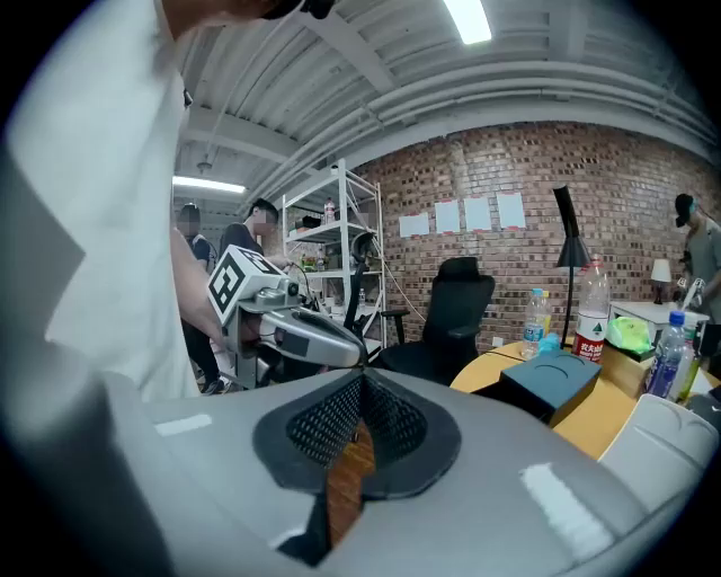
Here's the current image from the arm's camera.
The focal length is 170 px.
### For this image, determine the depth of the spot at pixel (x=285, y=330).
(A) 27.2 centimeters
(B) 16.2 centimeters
B

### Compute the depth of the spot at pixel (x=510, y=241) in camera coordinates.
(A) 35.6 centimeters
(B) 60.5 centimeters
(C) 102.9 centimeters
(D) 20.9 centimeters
C

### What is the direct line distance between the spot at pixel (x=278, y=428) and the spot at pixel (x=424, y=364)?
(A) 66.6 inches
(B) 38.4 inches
B

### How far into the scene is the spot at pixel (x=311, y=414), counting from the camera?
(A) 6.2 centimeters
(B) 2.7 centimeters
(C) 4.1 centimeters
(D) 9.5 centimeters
A

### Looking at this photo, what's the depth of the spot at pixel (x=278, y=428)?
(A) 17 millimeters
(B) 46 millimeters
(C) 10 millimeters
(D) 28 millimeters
B

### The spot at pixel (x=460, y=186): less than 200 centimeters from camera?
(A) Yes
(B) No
A

